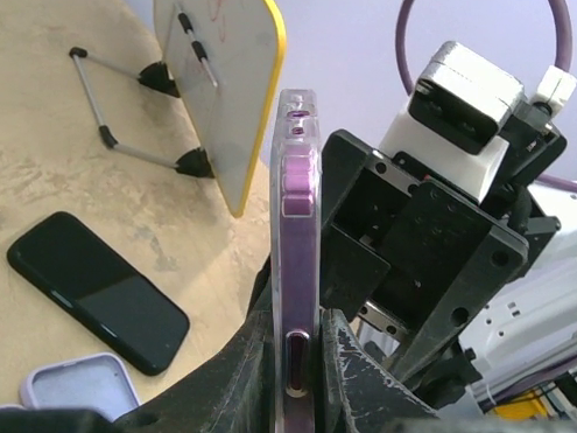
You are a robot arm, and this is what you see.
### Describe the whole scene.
A gripper holds a clear, purple-tinted object upright in front of the camera. Behind it is a tan tabletop with a black phone and a small whiteboard with a yellow edge on a folding stand. Black and white robot parts with a cable fill the right side, against a pale wall.

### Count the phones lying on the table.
There is one phone on the table.

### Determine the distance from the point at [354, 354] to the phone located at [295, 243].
The vector from the point at [354, 354] to the phone located at [295, 243] has a length of 0.026 meters.

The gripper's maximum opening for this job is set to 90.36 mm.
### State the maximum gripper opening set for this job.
The maximum gripper opening is set to 90.36 mm.

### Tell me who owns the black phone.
Can't tell from the photo.

